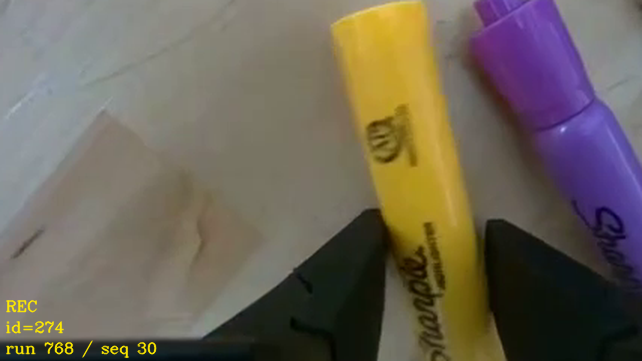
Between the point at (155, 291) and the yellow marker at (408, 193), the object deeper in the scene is the point at (155, 291).
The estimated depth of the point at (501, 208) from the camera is 10.6cm.
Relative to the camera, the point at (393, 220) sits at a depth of 9.2cm.
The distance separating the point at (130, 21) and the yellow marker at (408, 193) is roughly 6.4cm.
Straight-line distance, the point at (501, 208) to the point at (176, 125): 7.2cm.
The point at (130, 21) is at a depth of 10.0cm.
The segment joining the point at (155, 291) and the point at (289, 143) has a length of 4.3cm.
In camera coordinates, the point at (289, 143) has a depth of 10.4cm.
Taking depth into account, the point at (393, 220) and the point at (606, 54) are 6.0cm apart.
